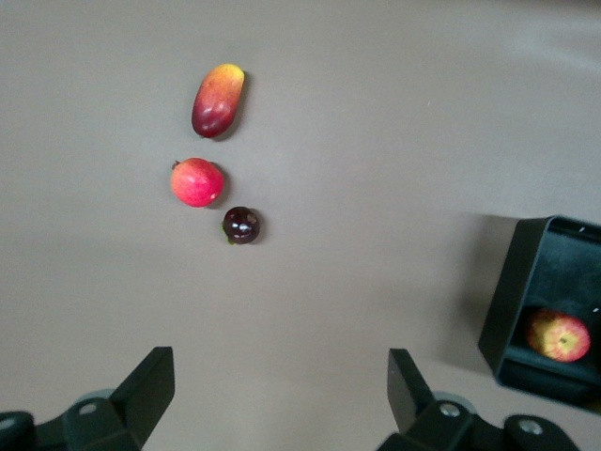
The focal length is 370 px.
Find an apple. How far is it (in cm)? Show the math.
Position in the image: (558, 335)
Opposite edges: (549, 357), (565, 314)
Apparent size = √((565 − 549)² + (357 − 314)²) = 46 px
Real size ≈ 6.5 cm
Distance from the camera = focal length × real size ÷ apparent size = 370 × 6.5 ÷ 46 = 52.3 cm
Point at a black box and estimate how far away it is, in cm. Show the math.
Position in the image: (551, 267)
Opposite edges: (539, 218), (539, 395)
Apparent size = 395 − 218 = 177 px
Real size ≈ 25.2 cm
Distance from the camera = focal length × real size ÷ apparent size = 370 × 25.2 ÷ 177 = 52.7 cm
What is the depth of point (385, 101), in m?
0.573
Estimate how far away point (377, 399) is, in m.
0.617
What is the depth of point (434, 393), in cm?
60.4
